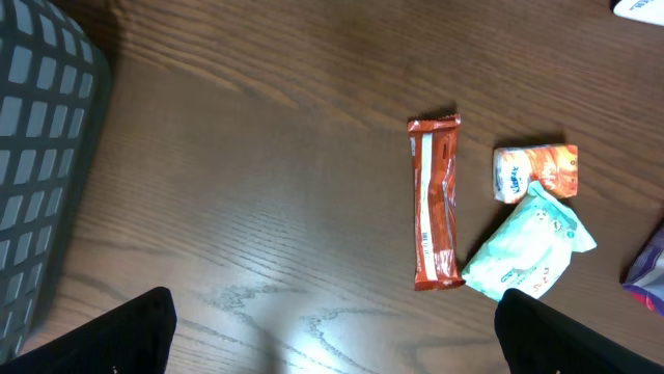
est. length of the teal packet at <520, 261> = 4.5 in
